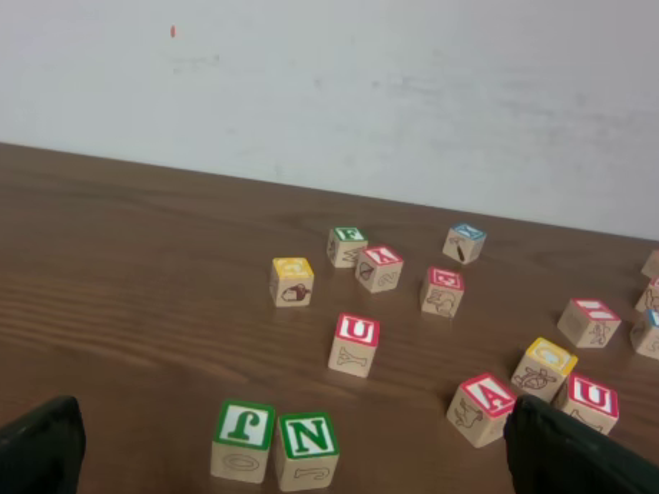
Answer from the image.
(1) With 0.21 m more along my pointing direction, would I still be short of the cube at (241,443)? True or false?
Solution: False.
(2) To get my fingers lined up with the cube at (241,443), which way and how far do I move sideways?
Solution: Left 2.5 cm.
